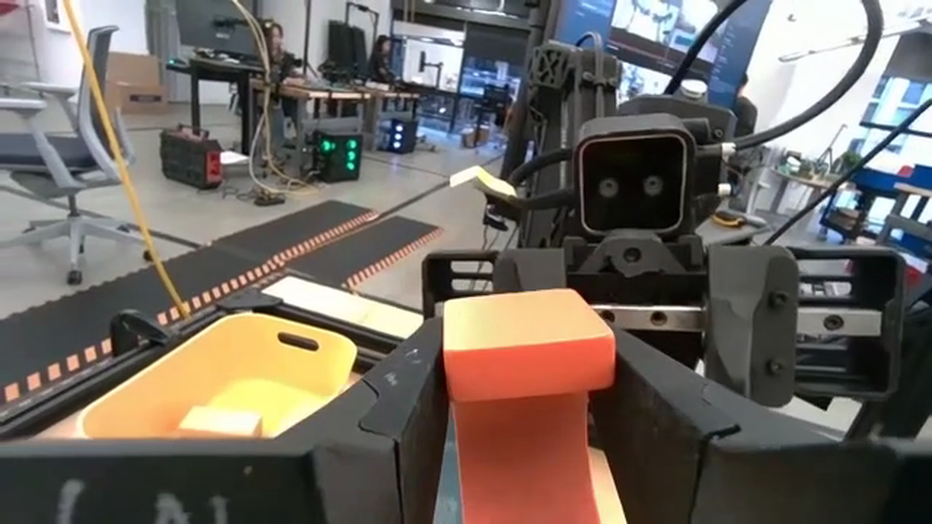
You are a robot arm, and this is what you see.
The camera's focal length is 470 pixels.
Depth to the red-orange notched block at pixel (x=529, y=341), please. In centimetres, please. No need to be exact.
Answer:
8 cm
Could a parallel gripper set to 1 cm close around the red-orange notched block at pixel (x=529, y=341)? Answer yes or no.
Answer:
no
